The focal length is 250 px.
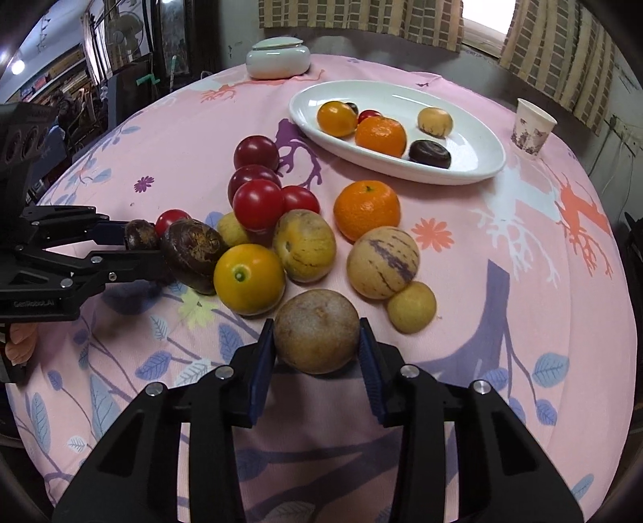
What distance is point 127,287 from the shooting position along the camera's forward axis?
0.467 feet

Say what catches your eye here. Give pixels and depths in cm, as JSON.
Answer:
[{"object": "yellow tomato", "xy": [249, 278], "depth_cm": 11.6}, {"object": "round tan-brown fruit", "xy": [316, 332], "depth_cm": 9.8}, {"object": "larger dark fruit", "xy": [193, 254], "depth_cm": 12.4}]

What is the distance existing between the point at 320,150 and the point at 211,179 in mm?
107

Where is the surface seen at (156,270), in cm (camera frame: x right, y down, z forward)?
(-9.8, 0.5, 12.7)

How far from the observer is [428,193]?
0.20 metres

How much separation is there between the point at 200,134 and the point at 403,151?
24.4cm

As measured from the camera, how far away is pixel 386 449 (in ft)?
0.31

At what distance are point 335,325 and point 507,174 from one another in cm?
28.6

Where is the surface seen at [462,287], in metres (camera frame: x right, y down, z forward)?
(0.096, 0.016, 0.144)

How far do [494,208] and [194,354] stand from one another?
26.7 centimetres

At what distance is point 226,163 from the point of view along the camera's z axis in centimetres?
22.1

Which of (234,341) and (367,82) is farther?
(367,82)

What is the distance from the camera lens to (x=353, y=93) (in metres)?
0.29

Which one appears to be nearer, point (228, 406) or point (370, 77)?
point (228, 406)

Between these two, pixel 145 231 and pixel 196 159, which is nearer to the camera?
pixel 145 231

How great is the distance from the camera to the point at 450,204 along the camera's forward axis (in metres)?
0.19

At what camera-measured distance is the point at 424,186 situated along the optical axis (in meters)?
0.20

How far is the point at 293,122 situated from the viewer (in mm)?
245
